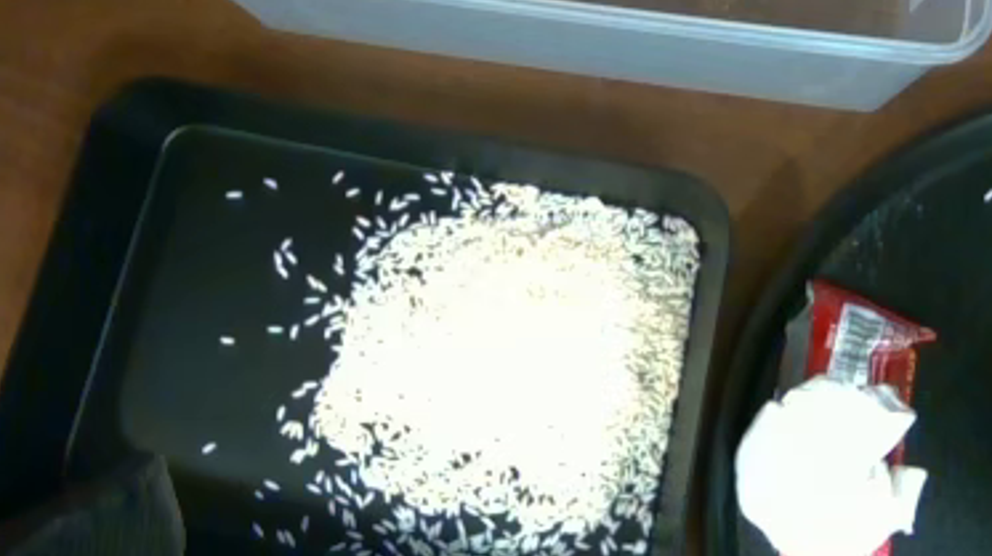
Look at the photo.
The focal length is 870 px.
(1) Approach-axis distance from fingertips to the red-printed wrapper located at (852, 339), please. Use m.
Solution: In the pointing direction, the distance still to close between the jaws and the red-printed wrapper located at (852, 339) is 0.199 metres.
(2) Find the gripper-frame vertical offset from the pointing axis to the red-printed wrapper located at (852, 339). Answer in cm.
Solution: In gripper coordinates, the vertical correction needed to align with the red-printed wrapper located at (852, 339) is 12.3 centimetres down.
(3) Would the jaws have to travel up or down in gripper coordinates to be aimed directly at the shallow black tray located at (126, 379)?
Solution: In the end effector's frame, the vertical direction toward the shallow black tray located at (126, 379) is down.
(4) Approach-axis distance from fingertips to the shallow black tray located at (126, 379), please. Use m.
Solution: In the pointing direction, the distance still to close between the jaws and the shallow black tray located at (126, 379) is 0.227 metres.
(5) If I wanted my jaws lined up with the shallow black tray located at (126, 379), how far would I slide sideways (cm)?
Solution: The left-right offset of the shallow black tray located at (126, 379) with respect to the end effector is 20.7 centimetres left.
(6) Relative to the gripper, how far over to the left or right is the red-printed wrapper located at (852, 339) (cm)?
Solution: In the left-right direction, the red-printed wrapper located at (852, 339) is displaced from the claw by 9.5 centimetres right.
